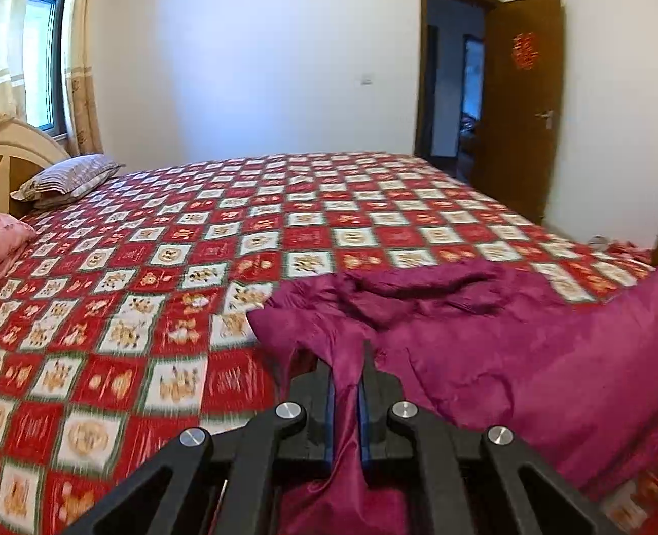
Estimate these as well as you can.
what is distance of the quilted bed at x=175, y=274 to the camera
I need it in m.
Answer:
~0.529 m
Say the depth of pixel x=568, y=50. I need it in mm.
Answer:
~1343 mm
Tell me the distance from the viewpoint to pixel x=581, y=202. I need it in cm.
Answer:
~166.2 cm
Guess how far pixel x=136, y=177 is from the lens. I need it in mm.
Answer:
~1235 mm
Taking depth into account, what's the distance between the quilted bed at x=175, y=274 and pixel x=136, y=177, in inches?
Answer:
~41.1 in
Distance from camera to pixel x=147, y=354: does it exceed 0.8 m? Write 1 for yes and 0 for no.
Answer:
0
